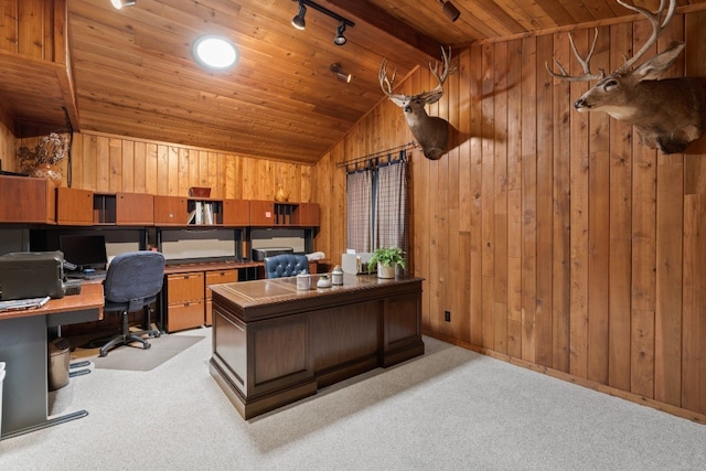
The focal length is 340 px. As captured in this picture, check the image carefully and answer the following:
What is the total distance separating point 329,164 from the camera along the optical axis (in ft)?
18.3

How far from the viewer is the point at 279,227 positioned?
18.1 ft

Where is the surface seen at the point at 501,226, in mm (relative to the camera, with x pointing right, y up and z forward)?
(1476, 88, 3342)

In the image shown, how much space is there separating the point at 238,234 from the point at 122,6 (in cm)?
323

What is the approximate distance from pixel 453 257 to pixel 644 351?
174cm

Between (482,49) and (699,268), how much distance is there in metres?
2.69

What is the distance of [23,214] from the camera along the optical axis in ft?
9.43

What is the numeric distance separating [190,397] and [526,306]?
301 centimetres

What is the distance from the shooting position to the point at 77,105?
3.57 m

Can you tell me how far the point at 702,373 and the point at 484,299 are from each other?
5.23ft

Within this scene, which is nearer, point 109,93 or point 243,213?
point 109,93

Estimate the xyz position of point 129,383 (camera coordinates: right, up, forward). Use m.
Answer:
(-1.86, -1.23, 2.79)

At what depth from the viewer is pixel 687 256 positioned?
2318 millimetres

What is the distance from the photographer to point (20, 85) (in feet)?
8.91

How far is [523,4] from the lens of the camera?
2.70m

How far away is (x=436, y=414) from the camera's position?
2.35m

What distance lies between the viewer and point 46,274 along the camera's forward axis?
2.29 meters

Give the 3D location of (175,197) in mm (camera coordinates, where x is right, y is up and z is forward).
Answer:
(-2282, 483, 4328)

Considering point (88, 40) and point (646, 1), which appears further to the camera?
point (88, 40)

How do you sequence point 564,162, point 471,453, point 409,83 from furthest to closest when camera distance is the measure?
point 409,83, point 564,162, point 471,453

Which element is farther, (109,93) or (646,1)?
(109,93)

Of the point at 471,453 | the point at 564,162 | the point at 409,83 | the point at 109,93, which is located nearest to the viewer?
the point at 471,453

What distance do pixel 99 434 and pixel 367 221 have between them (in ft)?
11.5
